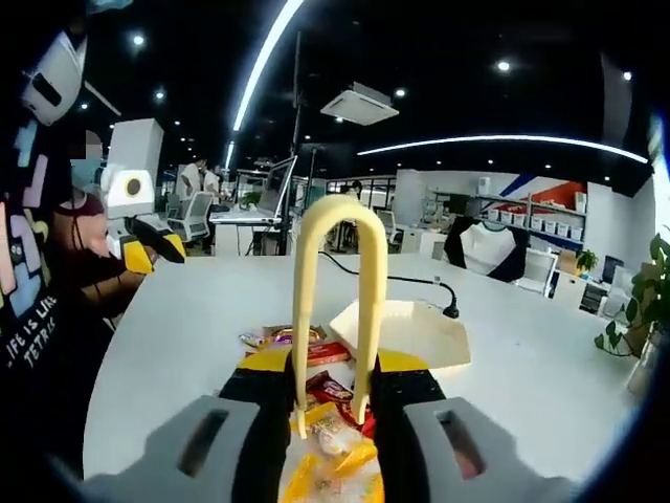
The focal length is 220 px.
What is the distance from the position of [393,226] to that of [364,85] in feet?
7.84

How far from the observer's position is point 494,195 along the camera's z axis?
12.978 feet

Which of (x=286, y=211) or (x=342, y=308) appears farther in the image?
(x=286, y=211)

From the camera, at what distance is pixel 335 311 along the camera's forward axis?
39.1 centimetres

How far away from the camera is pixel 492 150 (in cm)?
348.6

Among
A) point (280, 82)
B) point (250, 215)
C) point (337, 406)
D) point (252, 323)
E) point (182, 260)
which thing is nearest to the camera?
point (337, 406)

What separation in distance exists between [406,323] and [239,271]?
1.362 ft

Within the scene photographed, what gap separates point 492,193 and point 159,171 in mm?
7908

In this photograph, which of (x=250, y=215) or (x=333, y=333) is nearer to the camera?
(x=333, y=333)

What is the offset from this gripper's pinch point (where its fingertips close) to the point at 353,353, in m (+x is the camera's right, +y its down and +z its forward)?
(0.014, 0.070, 0.118)

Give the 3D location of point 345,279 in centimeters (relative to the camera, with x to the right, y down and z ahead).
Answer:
(3.7, 7.8, 59.4)

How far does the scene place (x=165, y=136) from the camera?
3.73 meters

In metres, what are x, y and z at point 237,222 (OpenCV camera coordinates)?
(-0.328, -0.096, 0.707)

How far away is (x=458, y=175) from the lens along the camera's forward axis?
4.68 m

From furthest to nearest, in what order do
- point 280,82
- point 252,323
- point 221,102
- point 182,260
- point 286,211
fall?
point 221,102 > point 280,82 > point 286,211 > point 252,323 > point 182,260

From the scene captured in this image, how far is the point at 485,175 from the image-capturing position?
417.2 cm

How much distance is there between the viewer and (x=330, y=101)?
9.986 feet

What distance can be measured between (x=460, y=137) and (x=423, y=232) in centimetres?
186.5

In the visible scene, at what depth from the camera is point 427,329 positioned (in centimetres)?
33.5

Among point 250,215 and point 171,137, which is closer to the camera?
point 250,215

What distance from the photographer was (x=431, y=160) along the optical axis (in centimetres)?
507.5

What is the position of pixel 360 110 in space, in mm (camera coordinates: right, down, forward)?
(433, -2129, 2854)

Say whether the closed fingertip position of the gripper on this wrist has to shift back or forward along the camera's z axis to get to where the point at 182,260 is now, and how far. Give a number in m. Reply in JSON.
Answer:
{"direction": "forward", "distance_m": 0.068}

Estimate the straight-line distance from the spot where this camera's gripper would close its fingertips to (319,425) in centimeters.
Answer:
9.4

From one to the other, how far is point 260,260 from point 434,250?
346.2 cm

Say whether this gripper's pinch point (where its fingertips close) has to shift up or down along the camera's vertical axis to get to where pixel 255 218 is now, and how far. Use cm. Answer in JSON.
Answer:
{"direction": "up", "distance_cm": 16.7}

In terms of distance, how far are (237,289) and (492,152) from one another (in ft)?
17.69
